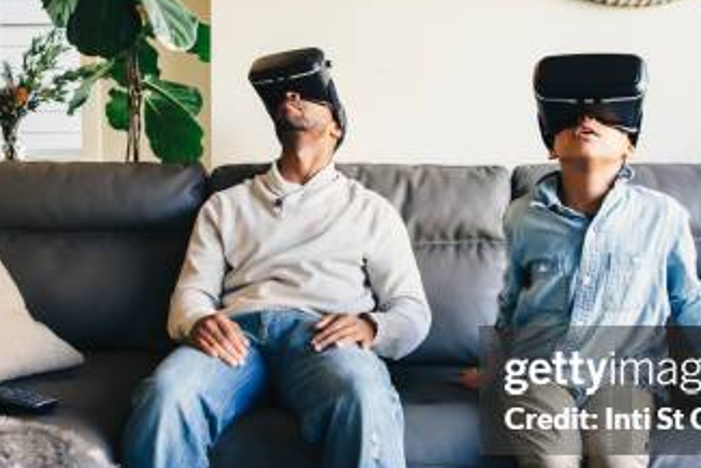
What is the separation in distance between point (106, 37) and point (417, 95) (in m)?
0.89

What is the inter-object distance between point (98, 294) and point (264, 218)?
0.45 meters

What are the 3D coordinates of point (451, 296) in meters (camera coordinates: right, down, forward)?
(0.23, 0.14, 1.86)

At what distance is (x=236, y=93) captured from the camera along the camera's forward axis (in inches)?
91.9

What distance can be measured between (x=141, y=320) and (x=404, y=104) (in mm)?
955

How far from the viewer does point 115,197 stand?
2.01 meters

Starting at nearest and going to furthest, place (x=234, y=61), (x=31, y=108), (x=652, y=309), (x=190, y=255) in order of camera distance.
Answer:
(x=652, y=309), (x=190, y=255), (x=234, y=61), (x=31, y=108)

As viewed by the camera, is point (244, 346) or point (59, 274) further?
point (59, 274)

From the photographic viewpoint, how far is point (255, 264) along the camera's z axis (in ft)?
5.80

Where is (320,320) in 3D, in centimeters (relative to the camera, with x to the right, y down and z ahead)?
(-6, 17, 165)

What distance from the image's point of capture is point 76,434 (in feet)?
4.38

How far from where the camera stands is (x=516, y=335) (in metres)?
1.54

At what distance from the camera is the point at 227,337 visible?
159cm

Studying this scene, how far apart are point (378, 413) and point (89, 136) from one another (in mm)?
3559

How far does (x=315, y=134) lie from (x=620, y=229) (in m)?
0.70

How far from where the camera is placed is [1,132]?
13.8ft

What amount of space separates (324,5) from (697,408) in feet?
4.75

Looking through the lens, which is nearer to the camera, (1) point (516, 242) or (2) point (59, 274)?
(1) point (516, 242)

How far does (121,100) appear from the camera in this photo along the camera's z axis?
2776 mm

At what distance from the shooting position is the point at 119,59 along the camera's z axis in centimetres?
254

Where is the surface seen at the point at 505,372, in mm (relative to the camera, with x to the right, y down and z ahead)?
(289, 257, 1528)

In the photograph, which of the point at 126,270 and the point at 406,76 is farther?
the point at 406,76

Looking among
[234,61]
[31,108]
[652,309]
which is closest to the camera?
[652,309]
